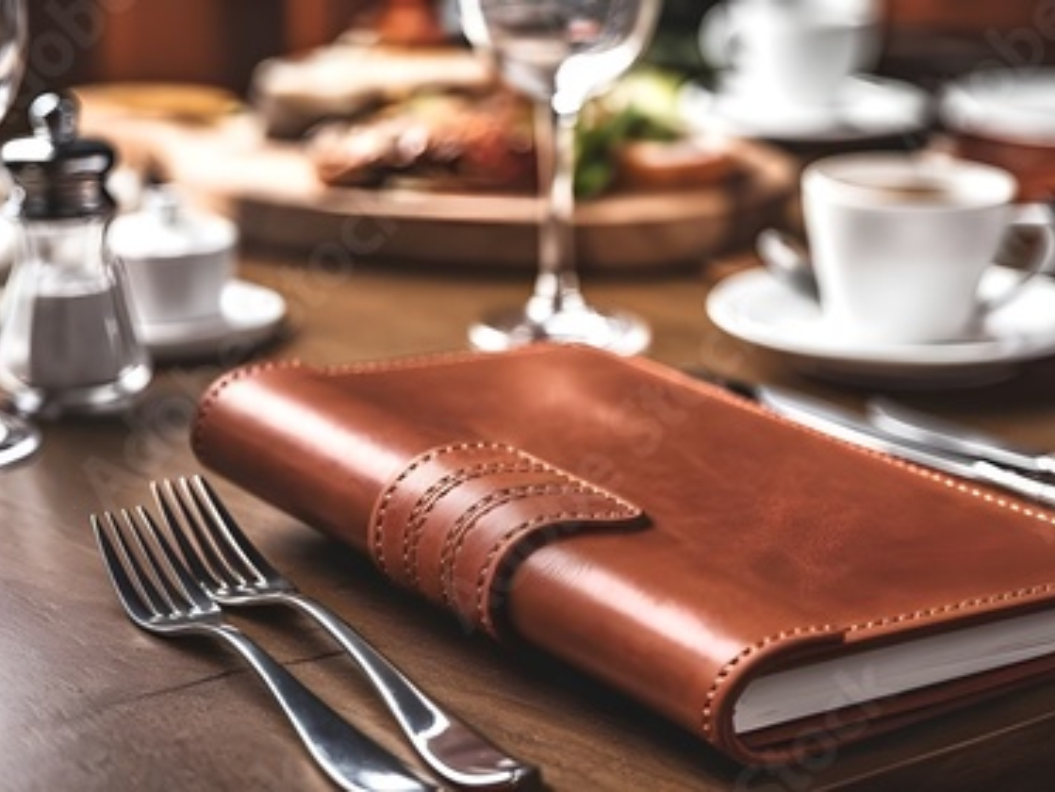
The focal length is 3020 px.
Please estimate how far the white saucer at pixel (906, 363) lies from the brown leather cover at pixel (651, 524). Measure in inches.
~9 in
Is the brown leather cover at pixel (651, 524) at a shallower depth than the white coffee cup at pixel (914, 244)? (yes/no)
Yes
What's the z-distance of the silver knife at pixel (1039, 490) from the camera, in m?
~0.87 m
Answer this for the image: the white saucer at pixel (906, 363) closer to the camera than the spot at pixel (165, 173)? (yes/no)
Yes
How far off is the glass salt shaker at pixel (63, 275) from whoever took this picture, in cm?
~95 cm
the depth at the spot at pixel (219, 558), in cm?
~81 cm
